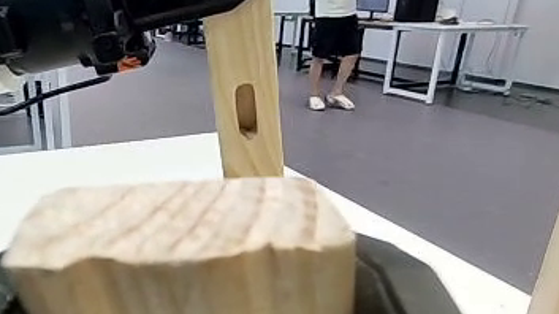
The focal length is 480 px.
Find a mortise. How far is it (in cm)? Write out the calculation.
Location: (244, 91)
Edges: (243, 84), (248, 138)
Size in the image = sqrt((248 - 243)**2 + (138 - 84)**2) = 54 px
Physical size ~ 2.5 cm
Distance from the camera = focal length * physical size / size in the image = 480 * 2.5 / 54 = 22.2 cm
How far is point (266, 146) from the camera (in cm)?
22.7
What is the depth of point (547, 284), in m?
0.202
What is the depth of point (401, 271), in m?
0.071
